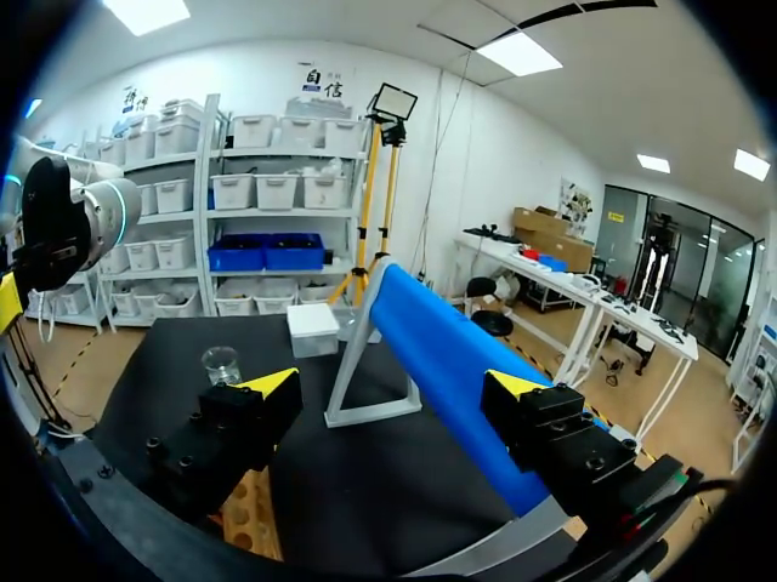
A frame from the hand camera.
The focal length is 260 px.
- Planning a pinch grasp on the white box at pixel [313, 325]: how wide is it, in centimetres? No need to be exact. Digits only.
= 10
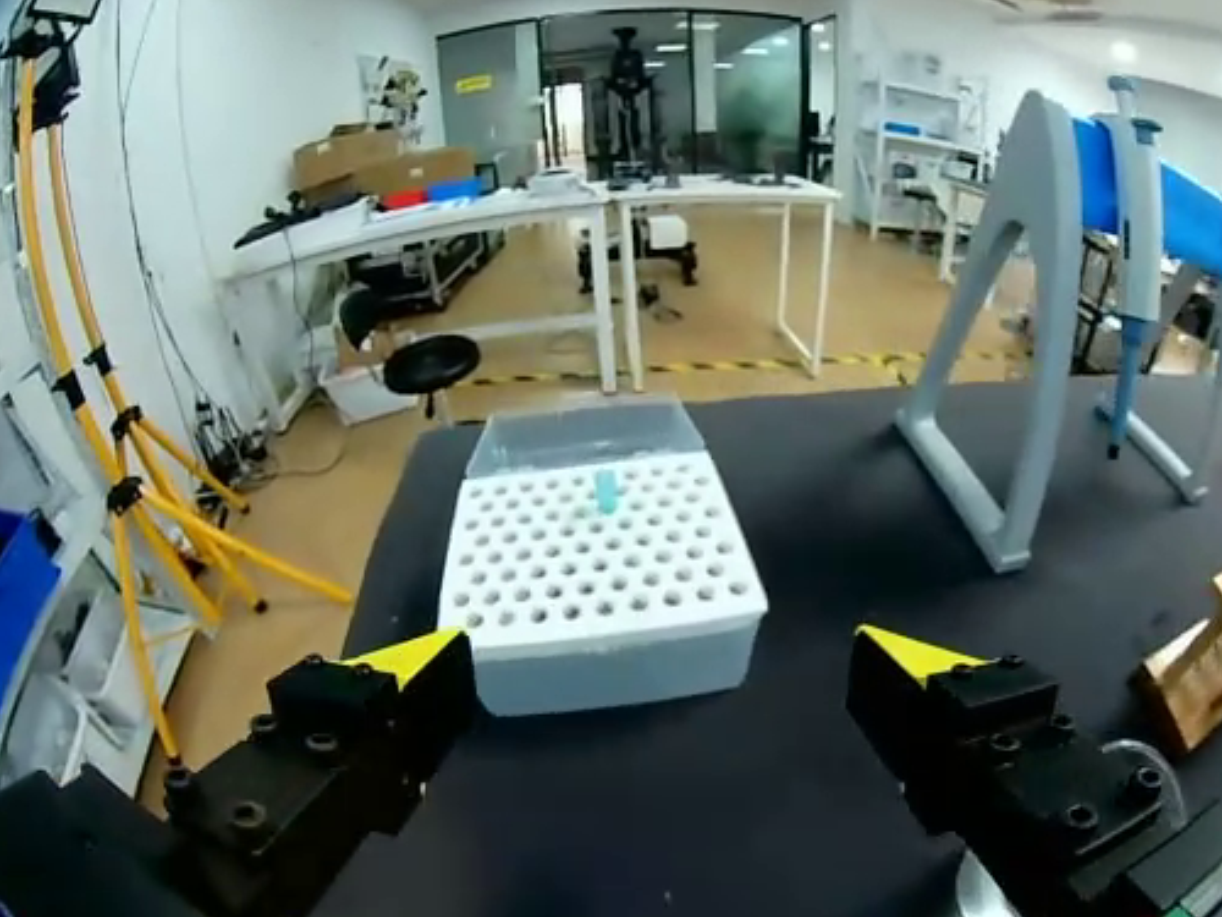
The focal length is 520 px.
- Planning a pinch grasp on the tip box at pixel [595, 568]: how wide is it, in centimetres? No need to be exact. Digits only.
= 13
